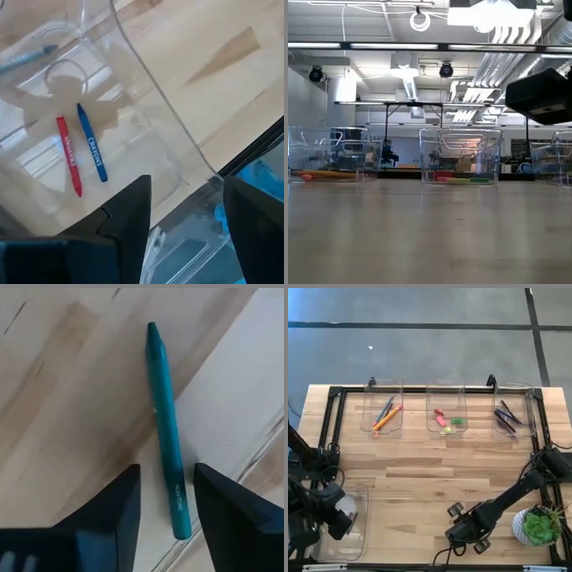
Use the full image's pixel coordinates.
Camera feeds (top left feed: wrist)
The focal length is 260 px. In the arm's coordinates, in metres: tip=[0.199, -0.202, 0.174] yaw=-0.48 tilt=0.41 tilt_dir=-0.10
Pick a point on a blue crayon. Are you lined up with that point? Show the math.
Blue crayon: at (94, 151)
Spot straight below the gripper: (113, 128)
Error right in the image ≈ -0.023 m
Error up in the image ≈ -0.023 m
Image right, in the arm's axes = (cos(yaw), sin(yaw)) = (cos(-0.48), sin(-0.48)) = (0.887, -0.462)
Image up, in the arm's axes = (-sin(yaw), cos(yaw)) = (0.462, 0.887)
Move = error right × image right + error up × image up = -0.023 × (0.887, -0.462) + (-0.023) × (0.462, 0.887) = (-0.031, -0.010) m
Target = tip + move = (0.199, -0.202) + (-0.031, -0.010) = (0.168, -0.212) m
Distance to move = √((-0.031)² + (-0.010)²) = 0.033 m
Lined up (within 0.02 m)? 0.033 ≥ 0.02, so no
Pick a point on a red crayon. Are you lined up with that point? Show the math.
Red crayon: at (69, 155)
Spot straight below the gripper: (113, 128)
Error right in the image ≈ -0.049 m
Error up in the image ≈ -0.025 m
Image right, in the arm's axes = (cos(yaw), sin(yaw)) = (cos(-0.48), sin(-0.48)) = (0.887, -0.462)
Image up, in the arm's axes = (-sin(yaw), cos(yaw)) = (0.462, 0.887)
Move = error right × image right + error up × image up = -0.049 × (0.887, -0.462) + (-0.025) × (0.462, 0.887) = (-0.055, 0.000) m
Target = tip + move = (0.199, -0.202) + (-0.055, 0.000) = (0.144, -0.202) m
Distance to move = √((-0.055)² + 0.000²) = 0.055 m
Lined up (within 0.02 m)? 0.055 ≥ 0.02, so no
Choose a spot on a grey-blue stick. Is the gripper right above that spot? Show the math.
Grey-blue stick: at (9, 65)
Spot straight below the gripper: (113, 128)
Error right in the image ≈ -0.095 m
Error up in the image ≈ 0.067 m
Image right, in the arm's axes = (cos(yaw), sin(yaw)) = (cos(-0.48), sin(-0.48)) = (0.887, -0.462)
Image up, in the arm's axes = (-sin(yaw), cos(yaw)) = (0.462, 0.887)
Move = error right × image right + error up × image up = -0.095 × (0.887, -0.462) + 0.067 × (0.462, 0.887) = (-0.053, 0.103) m
Target = tip + move = (0.199, -0.202) + (-0.053, 0.103) = (0.146, -0.099) m
Distance to move = √((-0.053)² + 0.103²) = 0.116 m
Lined up (within 0.02 m)? 0.116 ≥ 0.02, so no
